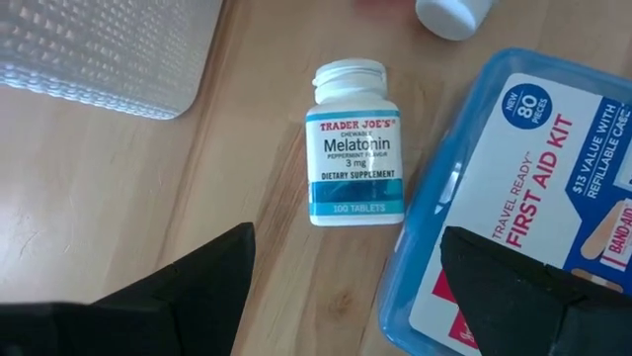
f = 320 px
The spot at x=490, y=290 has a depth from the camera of 7.9 centimetres.
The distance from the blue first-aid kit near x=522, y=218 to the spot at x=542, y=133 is 4.0 centimetres.
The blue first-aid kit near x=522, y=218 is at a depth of 14.3 centimetres.
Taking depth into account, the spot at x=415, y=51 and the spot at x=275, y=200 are 12.5 centimetres apart.
